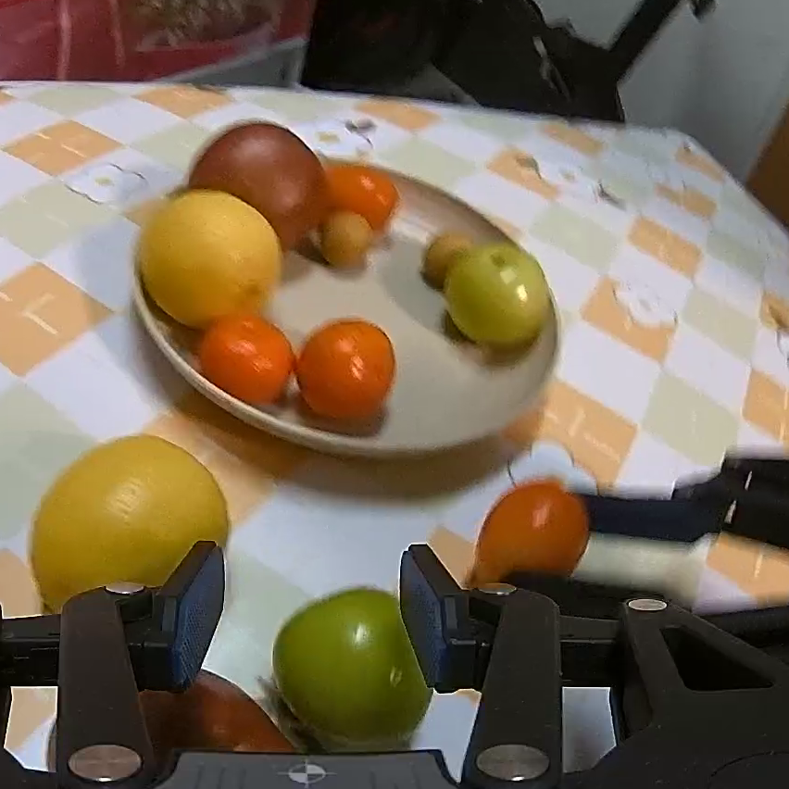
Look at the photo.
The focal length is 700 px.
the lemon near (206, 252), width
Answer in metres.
around 0.056 metres
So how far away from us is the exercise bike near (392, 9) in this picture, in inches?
around 48.4 inches
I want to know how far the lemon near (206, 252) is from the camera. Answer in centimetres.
around 26.0 centimetres
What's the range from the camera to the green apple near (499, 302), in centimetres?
around 29.5 centimetres
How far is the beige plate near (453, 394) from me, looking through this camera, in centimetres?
around 29.5 centimetres
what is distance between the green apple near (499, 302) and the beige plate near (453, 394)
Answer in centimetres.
around 4.6 centimetres
